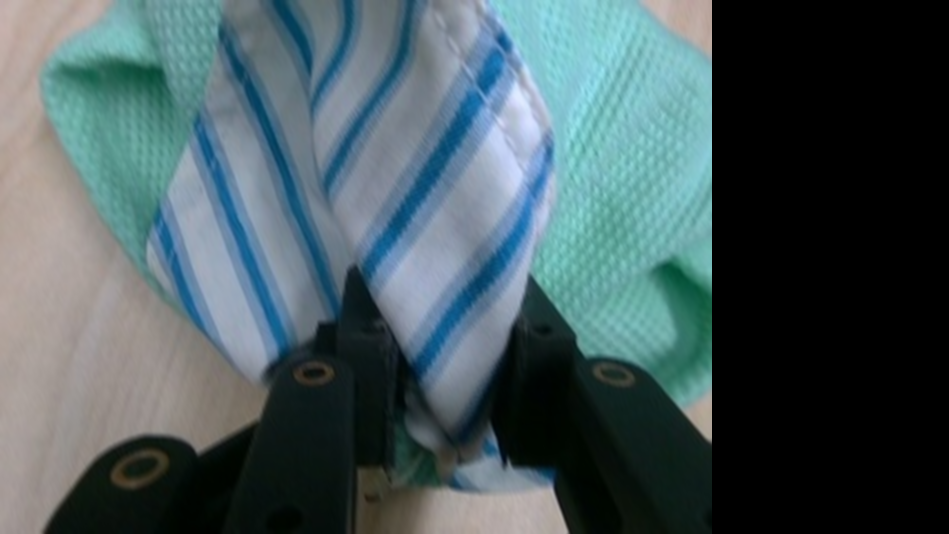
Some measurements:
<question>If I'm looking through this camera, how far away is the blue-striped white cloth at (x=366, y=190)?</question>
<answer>0.077 m</answer>
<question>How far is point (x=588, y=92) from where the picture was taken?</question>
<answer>0.097 m</answer>
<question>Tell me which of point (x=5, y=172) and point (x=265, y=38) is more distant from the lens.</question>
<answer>point (x=5, y=172)</answer>
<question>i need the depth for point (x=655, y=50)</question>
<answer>0.099 m</answer>
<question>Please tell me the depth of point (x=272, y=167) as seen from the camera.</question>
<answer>0.093 m</answer>
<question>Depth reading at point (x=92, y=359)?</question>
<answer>0.110 m</answer>
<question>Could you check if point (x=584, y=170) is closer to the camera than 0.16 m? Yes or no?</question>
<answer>yes</answer>
